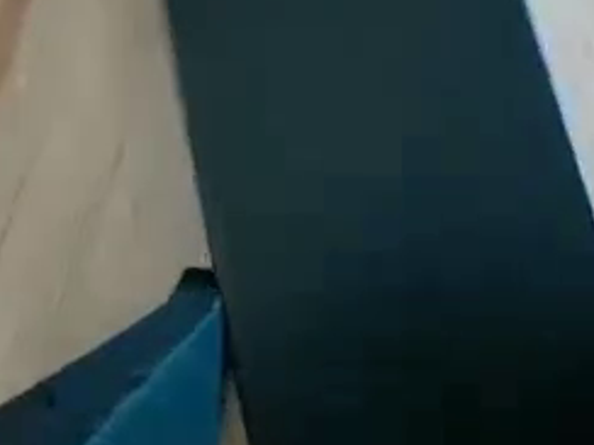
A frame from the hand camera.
depth of pixel x=122, y=390
[mm] Digits only. 75
depth of pixel x=69, y=8
[mm] Digits only. 116
depth of pixel x=176, y=424
[mm] Digits only. 84
depth of pixel x=339, y=103
[mm] Digits only. 105
depth of pixel x=139, y=93
[mm] Digits only. 112
